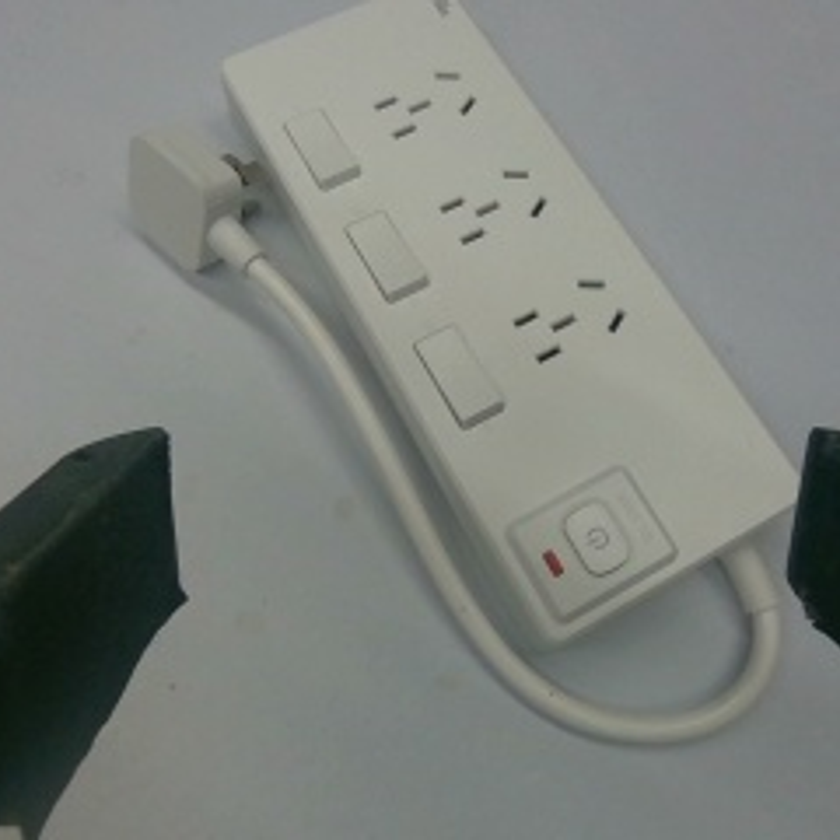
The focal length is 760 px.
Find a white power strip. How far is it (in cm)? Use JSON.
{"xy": [610, 467], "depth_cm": 20.9}
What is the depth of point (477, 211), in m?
0.235
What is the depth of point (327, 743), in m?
0.207
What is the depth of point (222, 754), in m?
0.206
